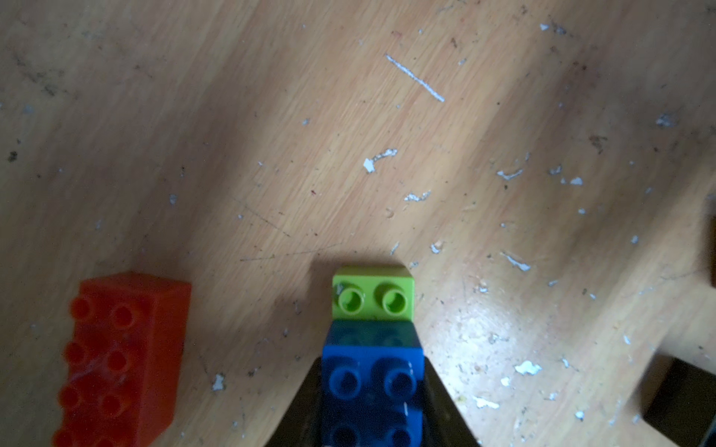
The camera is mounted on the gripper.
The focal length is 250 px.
Assess: is the blue brick at pixel <374, 360> narrow enough for a finger spread of 0.047 m?
=> yes
Direction in the image for moving the lime green brick at pixel <374, 292> to the blue brick at pixel <374, 360>? Answer up or down.
=> down
